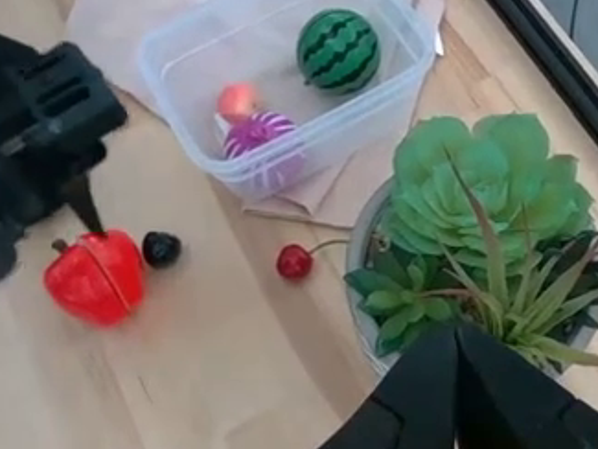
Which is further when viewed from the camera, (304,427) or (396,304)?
(304,427)

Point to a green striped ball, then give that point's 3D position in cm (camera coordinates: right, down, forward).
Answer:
(337, 48), at (2.8, -12.1, 41.9)

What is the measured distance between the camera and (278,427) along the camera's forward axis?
15.16 inches

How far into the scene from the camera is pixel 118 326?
16.71 inches

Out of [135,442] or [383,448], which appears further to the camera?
[135,442]

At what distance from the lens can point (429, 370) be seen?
8.1cm

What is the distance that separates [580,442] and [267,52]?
462 millimetres

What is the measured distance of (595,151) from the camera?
433 mm

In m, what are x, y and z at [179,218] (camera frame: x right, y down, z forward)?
(-0.083, -0.004, 0.450)

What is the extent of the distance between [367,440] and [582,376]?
365 millimetres

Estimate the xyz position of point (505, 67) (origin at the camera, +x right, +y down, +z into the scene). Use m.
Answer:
(0.166, -0.127, 0.468)

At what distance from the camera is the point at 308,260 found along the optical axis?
0.413 metres

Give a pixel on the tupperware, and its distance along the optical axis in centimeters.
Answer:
(287,63), 48.3 centimeters

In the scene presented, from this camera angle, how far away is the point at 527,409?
6.8cm

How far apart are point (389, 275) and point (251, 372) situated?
16.1cm

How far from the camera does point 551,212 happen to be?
0.255m

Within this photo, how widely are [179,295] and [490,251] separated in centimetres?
24.7

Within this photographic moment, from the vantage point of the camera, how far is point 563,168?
26.3cm
